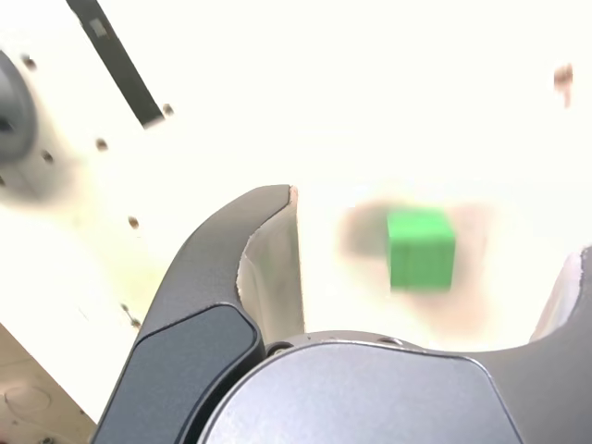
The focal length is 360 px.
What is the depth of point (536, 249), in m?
0.262
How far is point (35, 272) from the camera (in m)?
0.347
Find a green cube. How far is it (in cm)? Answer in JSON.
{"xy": [422, 248], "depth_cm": 23.5}
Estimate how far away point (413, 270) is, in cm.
24.3
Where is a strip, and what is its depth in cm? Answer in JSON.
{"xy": [116, 60], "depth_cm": 24.5}
